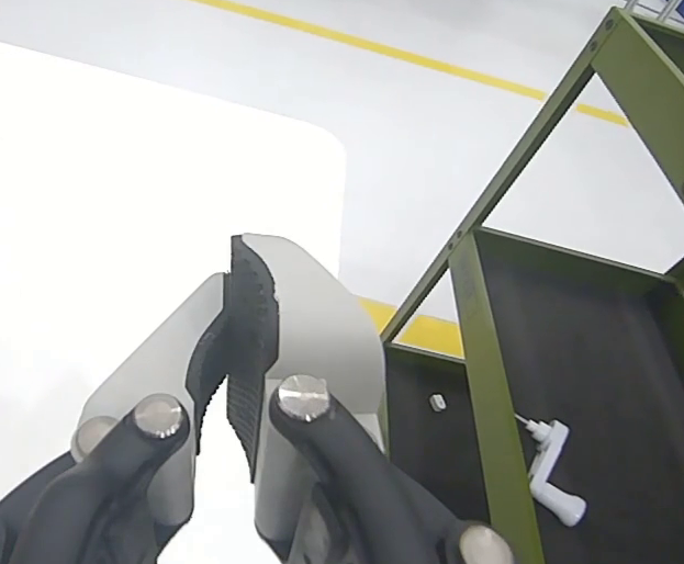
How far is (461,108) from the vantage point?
2.148m

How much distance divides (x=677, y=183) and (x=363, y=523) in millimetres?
494

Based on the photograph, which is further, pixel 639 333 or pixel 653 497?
pixel 639 333

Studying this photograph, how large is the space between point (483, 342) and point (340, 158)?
0.298 m

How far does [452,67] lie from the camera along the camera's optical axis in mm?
2362

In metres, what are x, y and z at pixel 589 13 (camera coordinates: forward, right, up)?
(3.434, 1.488, 1.630)

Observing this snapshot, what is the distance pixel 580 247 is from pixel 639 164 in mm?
786

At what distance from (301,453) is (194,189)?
42.2 centimetres

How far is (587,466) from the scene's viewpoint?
25.73 inches

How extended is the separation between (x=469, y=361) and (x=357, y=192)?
969 mm

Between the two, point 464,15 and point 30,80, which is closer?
point 30,80

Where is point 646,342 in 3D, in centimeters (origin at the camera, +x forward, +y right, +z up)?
(84.3, 43.6, -9.0)

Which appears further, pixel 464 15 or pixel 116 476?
pixel 464 15

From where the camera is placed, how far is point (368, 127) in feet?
6.085

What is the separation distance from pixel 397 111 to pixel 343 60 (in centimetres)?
34.3

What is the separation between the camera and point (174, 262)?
0.409 metres

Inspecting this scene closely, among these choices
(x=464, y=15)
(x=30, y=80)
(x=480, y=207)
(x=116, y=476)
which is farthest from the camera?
(x=464, y=15)

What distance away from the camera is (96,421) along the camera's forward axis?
0.266 feet

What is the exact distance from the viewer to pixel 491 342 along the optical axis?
0.678m

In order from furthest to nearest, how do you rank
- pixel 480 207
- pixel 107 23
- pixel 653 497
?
pixel 107 23, pixel 480 207, pixel 653 497

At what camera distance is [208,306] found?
115 millimetres

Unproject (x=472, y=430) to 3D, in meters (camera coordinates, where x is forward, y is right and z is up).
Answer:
(1.009, 0.228, -0.272)

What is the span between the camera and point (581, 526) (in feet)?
1.964
